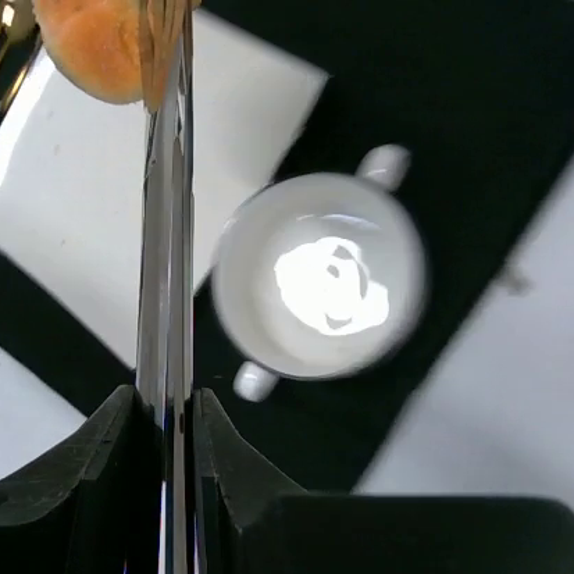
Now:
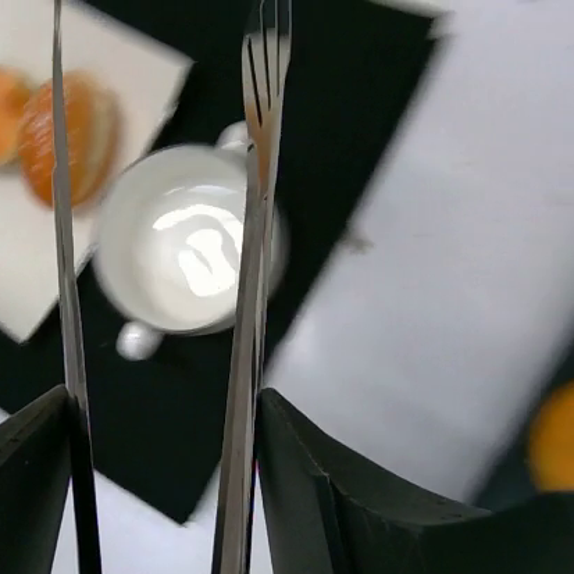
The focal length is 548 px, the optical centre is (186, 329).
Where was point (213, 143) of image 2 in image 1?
[352, 172]
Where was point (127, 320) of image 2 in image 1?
[244, 359]
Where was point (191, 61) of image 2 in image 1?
[326, 75]
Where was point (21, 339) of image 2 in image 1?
[132, 366]
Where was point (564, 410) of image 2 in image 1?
out of view
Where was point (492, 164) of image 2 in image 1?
out of view
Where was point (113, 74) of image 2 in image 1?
[241, 89]
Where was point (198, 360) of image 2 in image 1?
[318, 404]
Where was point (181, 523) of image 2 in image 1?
out of view
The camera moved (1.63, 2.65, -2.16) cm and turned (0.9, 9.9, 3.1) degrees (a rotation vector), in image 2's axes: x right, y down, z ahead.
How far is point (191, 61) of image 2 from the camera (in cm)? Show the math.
Same point in image 1: (326, 75)
Lens distortion: small
Without the rotation = (326, 75) rotated by (-0.9, -9.9, -3.1) degrees = (215, 87)
Disparity in y = 87 - 61 = 26 px
Pixels from centre = 87 - 329 = -242 px
Depth = (focal length * move down - pixels from centre * move ahead) / disparity = (548 * 2.65 - (-242) * (-2.16)) / 26 = (1452.2 - 522.72) / 26 = 929.48 / 26 = 35.7 cm
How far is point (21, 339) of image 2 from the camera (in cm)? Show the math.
Same point in image 1: (132, 366)
Lens distortion: small
Without the rotation = (132, 366) rotated by (-0.9, -9.9, -3.1) degrees = (36, 382)
Disparity in y = 382 - 339 = 43 px
Pixels from centre = 382 - 329 = 53 px
Depth = (focal length * move down - pixels from centre * move ahead) / disparity = (548 * 2.65 - 53 * (-2.16)) / 43 = (1452.2 - (-114.48)) / 43 = 1566.68 / 43 = 36.4 cm
